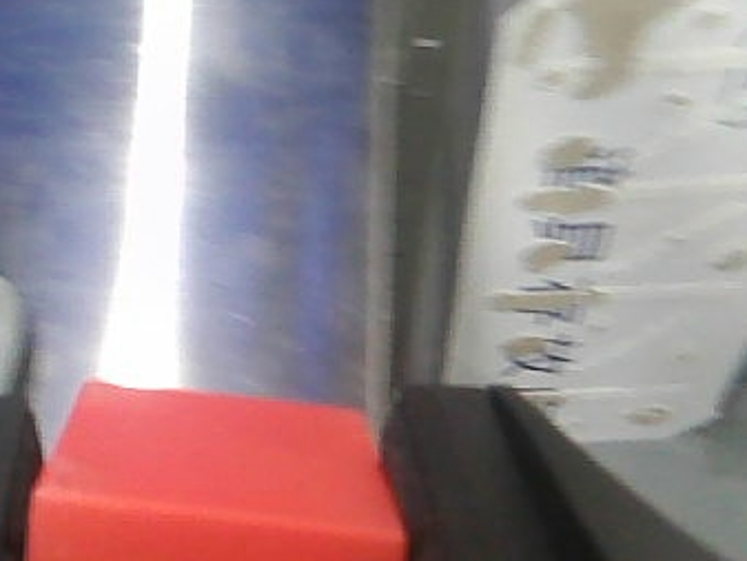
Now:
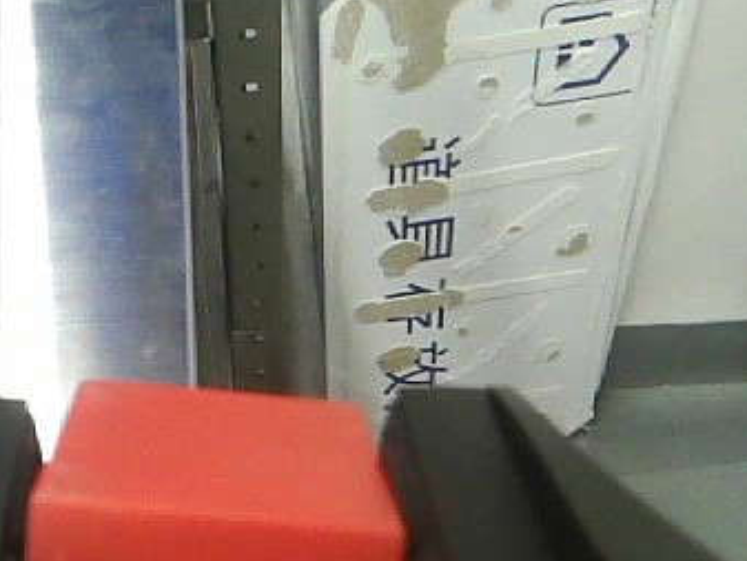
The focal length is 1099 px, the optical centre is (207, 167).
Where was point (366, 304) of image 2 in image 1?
[499, 294]
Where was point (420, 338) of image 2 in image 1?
[550, 329]
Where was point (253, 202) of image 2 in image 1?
[406, 197]
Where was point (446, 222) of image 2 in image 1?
[599, 227]
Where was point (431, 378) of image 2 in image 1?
[553, 366]
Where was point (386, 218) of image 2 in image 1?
[536, 217]
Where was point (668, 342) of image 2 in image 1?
out of view
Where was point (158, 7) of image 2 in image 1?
[370, 108]
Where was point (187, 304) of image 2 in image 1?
hidden
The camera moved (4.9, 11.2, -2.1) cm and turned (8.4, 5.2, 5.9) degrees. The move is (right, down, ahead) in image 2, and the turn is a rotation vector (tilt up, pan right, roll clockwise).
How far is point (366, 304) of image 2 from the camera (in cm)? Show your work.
Same point in image 1: (499, 294)
Lens distortion: small
Without the rotation = (499, 294) rotated by (-8.4, -5.2, -5.9) degrees = (420, 431)
Shift in y = 431 - 304 = 127 px
Pixels from centre = 431 - 167 = 264 px
Depth = (focal length * move down - pixels from centre * move ahead) / shift = (1099 * 11.2 - 264 * (-2.1)) / 127 = (12308.8 - (-554.4)) / 127 = 12863.2 / 127 = 101.3 cm
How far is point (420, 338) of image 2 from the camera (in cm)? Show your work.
Same point in image 1: (550, 329)
Lens distortion: small
Without the rotation = (550, 329) rotated by (-8.4, -5.2, -5.9) degrees = (475, 460)
Shift in y = 460 - 338 = 122 px
Pixels from centre = 460 - 167 = 293 px
Depth = (focal length * move down - pixels from centre * move ahead) / shift = (1099 * 11.2 - 293 * (-2.1)) / 122 = (12308.8 - (-615.3)) / 122 = 12924.1 / 122 = 105.9 cm
